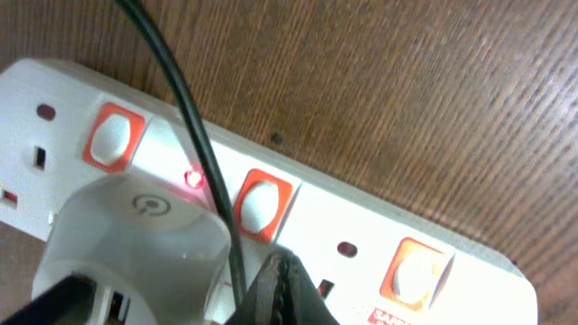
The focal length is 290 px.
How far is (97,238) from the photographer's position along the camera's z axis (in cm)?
6.9

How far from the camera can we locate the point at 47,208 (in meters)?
0.112

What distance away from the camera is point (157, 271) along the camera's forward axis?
0.070m

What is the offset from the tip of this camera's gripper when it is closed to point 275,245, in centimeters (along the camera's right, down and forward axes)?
(-0.3, -0.7, 0.2)

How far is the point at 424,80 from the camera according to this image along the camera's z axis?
0.100 meters

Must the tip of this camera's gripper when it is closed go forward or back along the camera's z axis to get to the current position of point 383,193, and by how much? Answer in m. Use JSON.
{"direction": "forward", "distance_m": 0.019}

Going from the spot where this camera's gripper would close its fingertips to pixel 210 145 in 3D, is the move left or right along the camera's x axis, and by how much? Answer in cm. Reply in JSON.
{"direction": "left", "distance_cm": 2.4}

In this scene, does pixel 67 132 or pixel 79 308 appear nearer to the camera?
pixel 79 308

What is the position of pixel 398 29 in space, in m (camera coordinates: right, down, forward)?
(0.037, -0.044, 0.097)

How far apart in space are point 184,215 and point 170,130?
3.3 centimetres

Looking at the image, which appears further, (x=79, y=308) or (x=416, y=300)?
(x=416, y=300)

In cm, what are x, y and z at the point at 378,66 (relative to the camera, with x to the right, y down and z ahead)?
(3.2, -3.3, 10.1)

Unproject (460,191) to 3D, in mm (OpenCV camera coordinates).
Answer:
(64, 11, 108)

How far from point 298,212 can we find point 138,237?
46 mm

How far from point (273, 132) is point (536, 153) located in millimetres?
93

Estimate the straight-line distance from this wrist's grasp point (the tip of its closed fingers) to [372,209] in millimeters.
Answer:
35

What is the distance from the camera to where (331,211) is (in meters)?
0.094

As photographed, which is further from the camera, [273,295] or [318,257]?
[318,257]

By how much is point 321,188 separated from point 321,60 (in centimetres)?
4.5

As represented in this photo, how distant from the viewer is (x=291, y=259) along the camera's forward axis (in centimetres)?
8.8

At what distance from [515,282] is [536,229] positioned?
27 millimetres

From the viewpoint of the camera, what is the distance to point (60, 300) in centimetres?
6.3

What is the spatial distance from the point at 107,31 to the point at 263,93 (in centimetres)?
6.7

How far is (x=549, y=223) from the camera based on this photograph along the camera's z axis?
4.15 inches

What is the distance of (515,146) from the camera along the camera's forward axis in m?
0.100
